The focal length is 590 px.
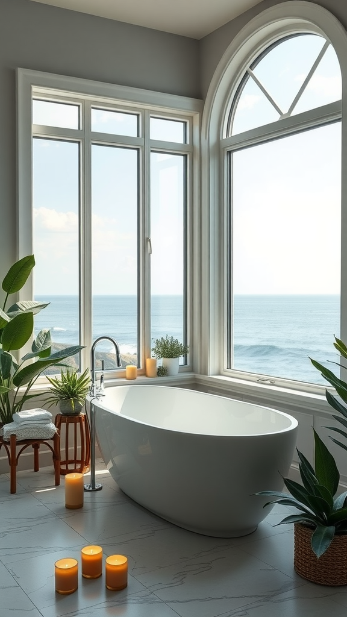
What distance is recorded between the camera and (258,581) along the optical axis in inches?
99.9

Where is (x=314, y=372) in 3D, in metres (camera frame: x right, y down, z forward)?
(0.91, 0.42, 3.86)

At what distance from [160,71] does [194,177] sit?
33.6 inches

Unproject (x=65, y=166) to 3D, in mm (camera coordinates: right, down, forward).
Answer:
(-787, -1039, 4352)

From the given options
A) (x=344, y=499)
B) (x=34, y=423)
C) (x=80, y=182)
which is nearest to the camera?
(x=344, y=499)

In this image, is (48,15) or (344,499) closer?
(344,499)

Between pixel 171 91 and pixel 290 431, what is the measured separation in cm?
301

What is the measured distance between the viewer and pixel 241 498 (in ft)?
9.16

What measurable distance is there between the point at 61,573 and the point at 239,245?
113 inches

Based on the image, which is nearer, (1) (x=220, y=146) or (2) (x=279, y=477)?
(2) (x=279, y=477)

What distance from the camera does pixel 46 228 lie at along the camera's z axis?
4285 mm

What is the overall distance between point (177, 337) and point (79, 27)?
96.3 inches

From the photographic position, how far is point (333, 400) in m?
2.59

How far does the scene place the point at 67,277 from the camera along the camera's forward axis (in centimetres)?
438

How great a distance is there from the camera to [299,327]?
158 inches

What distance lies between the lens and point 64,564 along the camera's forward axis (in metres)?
2.45

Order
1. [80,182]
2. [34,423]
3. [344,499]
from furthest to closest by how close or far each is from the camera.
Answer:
[80,182] → [34,423] → [344,499]

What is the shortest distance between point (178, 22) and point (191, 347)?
2515 millimetres

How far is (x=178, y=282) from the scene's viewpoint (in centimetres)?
489

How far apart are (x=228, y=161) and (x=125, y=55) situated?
1112 mm

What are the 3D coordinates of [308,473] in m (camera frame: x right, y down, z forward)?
(0.59, 0.71, 2.58)

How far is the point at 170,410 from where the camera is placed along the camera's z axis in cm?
409

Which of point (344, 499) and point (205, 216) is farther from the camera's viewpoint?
point (205, 216)
